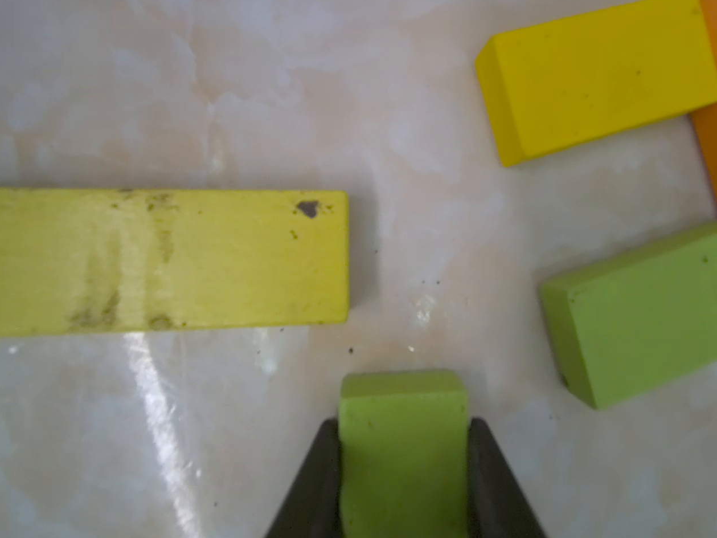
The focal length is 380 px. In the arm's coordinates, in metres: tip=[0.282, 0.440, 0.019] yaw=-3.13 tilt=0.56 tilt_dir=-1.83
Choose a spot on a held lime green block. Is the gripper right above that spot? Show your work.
Held lime green block: pixel (403, 471)
Spot straight below the gripper: (417, 451)
Offset right in the image ≈ -0.005 m
Offset up in the image ≈ 0.001 m
Image right, in the arm's axes = (cos(yaw), sin(yaw)) = (cos(-3.13), sin(-3.13)) = (-1.000, -0.012)
Image up, in the arm's axes = (-sin(yaw), cos(yaw)) = (0.012, -1.000)
Move = offset right × image right + offset up × image up = -0.005 × (-1.000, -0.012) + 0.001 × (0.012, -1.000) = (0.005, -0.001) m
Goal = tip + move = (0.282, 0.440) + (0.005, -0.001) = (0.287, 0.439) m
Distance to move = √(0.005² + (-0.001)²) = 0.005 m
Lined up (within 0.02 m)? 0.005 < 0.02, so yes
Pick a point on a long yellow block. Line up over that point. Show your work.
Long yellow block: pixel (119, 262)
Spot straight below the gripper: (417, 451)
Offset right in the image ≈ -0.066 m
Offset up in the image ≈ 0.043 m
Image right, in the arm's axes = (cos(yaw), sin(yaw)) = (cos(-3.13), sin(-3.13)) = (-1.000, -0.012)
Image up, in the arm's axes = (-sin(yaw), cos(yaw)) = (0.012, -1.000)
Move = offset right × image right + offset up × image up = -0.066 × (-1.000, -0.012) + 0.043 × (0.012, -1.000) = (0.067, -0.042) m
Goal = tip + move = (0.282, 0.440) + (0.067, -0.042) = (0.349, 0.398) m
Distance to move = √(0.067² + (-0.042)²) = 0.079 m
Already lined up (within 0.02 m)? 0.079 ≥ 0.02, so no
